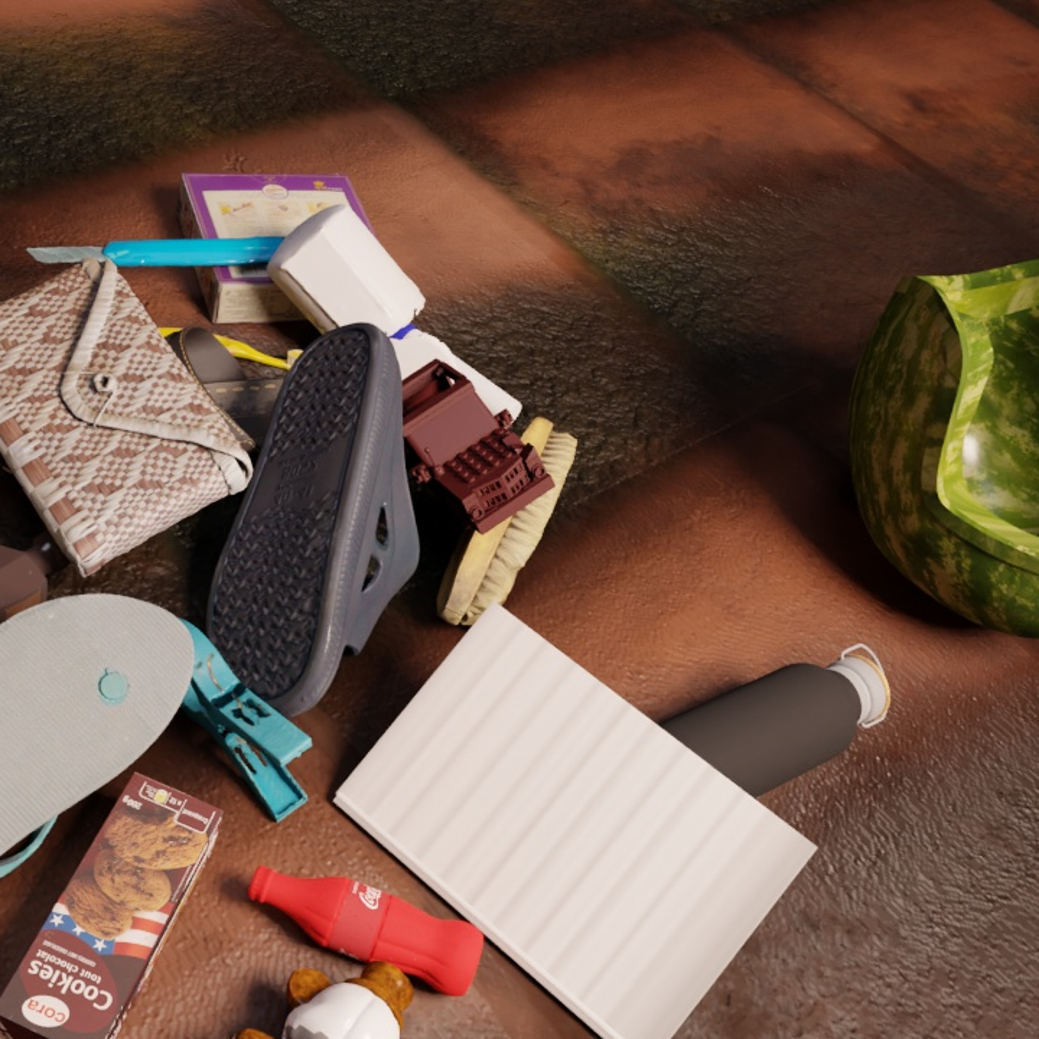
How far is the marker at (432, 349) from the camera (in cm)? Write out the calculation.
Opposite edges: (391, 342), (521, 411)
Real span parallel to the image plane: about 11.1 cm
Span in the image = sqrt((521 - 391)^2 + (411 - 342)^2) = 147 px
Focal length: about 1320 px
Depth = focal length * real span / span in the image = 1320 * 11.1 / 147 = 99.7 cm
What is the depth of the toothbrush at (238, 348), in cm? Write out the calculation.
Opposite edges: (157, 330), (299, 356)
Real span parallel to the image plane: about 10.6 cm
Span in the image = sqrt((299 - 157)^2 + (356 - 330)^2) = 144 px
Depth = focal length * real span / span in the image = 1320 * 10.6 / 144 = 97.2 cm
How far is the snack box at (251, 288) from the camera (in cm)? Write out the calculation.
Opposite edges: (180, 220), (367, 220)
Real span parallel to the image plane: about 14.9 cm
Span in the image = 367 - 180 = 187 px
Depth = focal length * real span / span in the image = 1320 * 14.9 / 187 = 105.2 cm
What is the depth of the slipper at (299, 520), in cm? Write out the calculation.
Opposite edges: (389, 338), (259, 695)
Real span parallel to the image plane: about 23.2 cm
Span in the image = sqrt((389 - 259)^2 + (695 - 338)^2) = 380 px
Depth = focal length * real span / span in the image = 1320 * 23.2 / 380 = 80.6 cm
